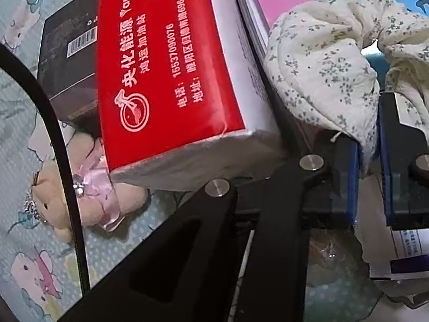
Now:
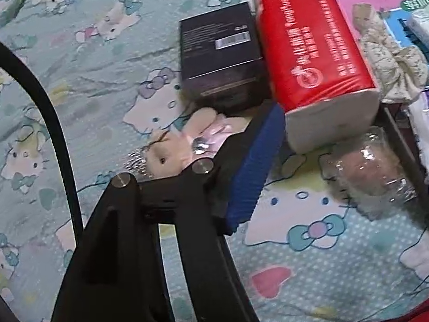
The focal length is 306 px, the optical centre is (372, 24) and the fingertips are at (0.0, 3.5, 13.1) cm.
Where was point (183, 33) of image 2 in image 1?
[45, 36]
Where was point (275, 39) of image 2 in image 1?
[105, 40]
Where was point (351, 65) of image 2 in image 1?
[198, 85]
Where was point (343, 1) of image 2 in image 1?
out of view
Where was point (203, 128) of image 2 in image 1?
[80, 161]
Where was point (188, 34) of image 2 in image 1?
[49, 37]
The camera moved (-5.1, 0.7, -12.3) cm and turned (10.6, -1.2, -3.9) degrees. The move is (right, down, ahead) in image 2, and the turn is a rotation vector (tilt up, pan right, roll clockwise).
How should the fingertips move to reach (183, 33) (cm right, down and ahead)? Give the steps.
In image 1: (45, 36)
Lens distortion: too large to triangulate
Estimated depth ≈ 24.2 cm
Right of the camera ≈ -17.4 cm
Down from the camera ≈ 0.8 cm
Offset = (right, down, depth) - fingertips = (-17.4, 0.8, 24.2) - (0.0, 3.5, 13.1) = (-17.4, -2.7, 11.1) cm
Between the fingers? no
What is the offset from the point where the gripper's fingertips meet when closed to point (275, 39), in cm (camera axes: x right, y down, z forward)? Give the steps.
In image 1: (105, 40)
Lens distortion: too large to triangulate
Estimated depth ≈ 22.7 cm
Right of the camera ≈ -7.5 cm
Down from the camera ≈ 1.1 cm
Offset = (right, down, depth) - fingertips = (-7.5, 1.1, 22.7) - (0.0, 3.5, 13.1) = (-7.5, -2.4, 9.6) cm
Between the fingers? no
